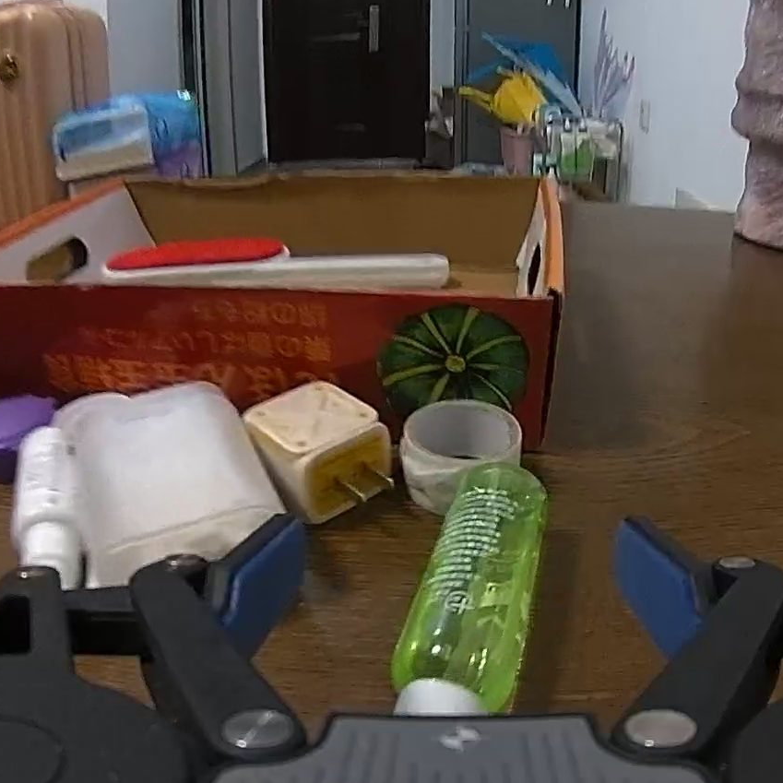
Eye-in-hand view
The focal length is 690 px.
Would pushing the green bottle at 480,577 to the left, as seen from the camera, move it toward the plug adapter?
yes
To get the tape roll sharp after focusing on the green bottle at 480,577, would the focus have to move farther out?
yes
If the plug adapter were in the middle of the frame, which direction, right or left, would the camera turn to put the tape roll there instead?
right
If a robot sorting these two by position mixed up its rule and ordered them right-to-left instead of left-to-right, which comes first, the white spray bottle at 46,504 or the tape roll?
the tape roll
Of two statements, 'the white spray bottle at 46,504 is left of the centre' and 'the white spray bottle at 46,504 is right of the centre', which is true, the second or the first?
the first
